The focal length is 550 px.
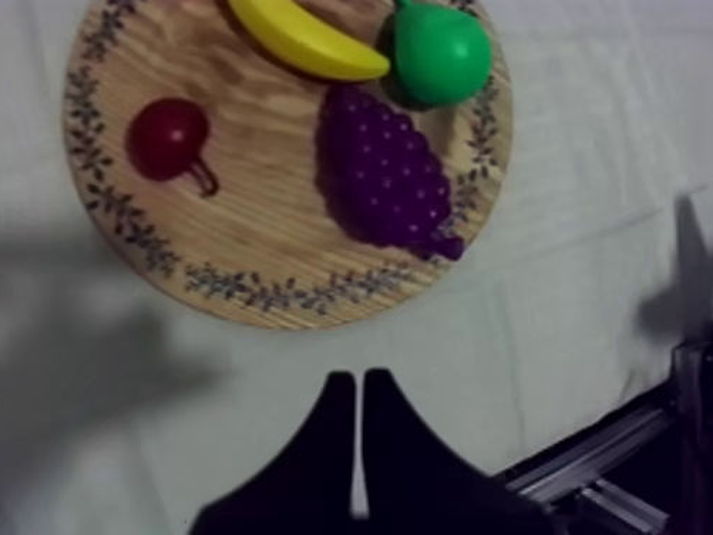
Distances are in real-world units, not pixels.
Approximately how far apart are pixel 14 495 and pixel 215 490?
0.507ft

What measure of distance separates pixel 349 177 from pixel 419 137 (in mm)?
53

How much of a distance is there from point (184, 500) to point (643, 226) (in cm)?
45.5

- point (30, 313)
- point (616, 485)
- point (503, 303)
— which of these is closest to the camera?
point (30, 313)

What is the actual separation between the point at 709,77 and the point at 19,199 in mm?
668

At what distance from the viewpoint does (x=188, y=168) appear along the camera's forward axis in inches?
12.87

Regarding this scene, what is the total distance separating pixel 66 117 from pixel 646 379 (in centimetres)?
53.9

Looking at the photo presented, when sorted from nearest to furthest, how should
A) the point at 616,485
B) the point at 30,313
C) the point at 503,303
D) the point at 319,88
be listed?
the point at 30,313 → the point at 319,88 → the point at 503,303 → the point at 616,485

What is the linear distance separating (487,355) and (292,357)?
6.01 inches

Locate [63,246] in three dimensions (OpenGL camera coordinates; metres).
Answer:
(-0.194, 0.014, -0.329)

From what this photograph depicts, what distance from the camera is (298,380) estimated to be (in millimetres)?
376

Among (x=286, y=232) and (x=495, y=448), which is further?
(x=495, y=448)

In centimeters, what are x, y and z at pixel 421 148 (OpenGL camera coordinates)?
(4.2, 7.6, -34.4)

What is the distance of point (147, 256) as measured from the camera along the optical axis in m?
0.334

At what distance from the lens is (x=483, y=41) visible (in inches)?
13.39

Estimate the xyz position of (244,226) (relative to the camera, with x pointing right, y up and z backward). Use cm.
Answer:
(-7.5, 2.7, -36.1)

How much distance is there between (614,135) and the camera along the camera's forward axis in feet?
1.481

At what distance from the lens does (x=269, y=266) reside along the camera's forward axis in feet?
1.181

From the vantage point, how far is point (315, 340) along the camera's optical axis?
380 mm

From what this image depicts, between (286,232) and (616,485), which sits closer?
(286,232)

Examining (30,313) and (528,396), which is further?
(528,396)

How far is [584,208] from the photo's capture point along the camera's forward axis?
442mm

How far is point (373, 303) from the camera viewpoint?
0.377 m
